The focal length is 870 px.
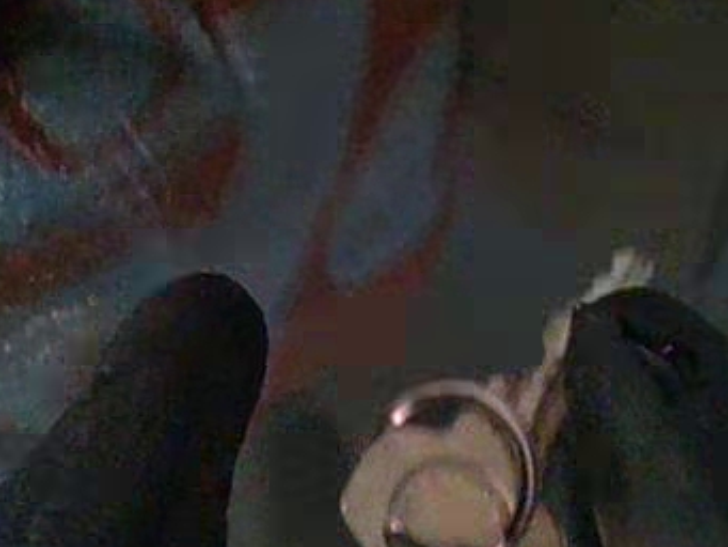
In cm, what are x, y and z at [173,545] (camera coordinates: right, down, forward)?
(-1.5, 2.1, 6.8)

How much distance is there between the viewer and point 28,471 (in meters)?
0.07

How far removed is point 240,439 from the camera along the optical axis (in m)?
0.09

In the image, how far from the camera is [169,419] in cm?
7.4

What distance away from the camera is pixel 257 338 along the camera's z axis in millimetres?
104

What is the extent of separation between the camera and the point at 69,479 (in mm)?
66

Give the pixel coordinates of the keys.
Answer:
(457, 501)

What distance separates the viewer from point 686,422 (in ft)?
0.24

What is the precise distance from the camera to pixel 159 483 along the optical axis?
6.9cm

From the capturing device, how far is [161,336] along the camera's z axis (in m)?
0.08
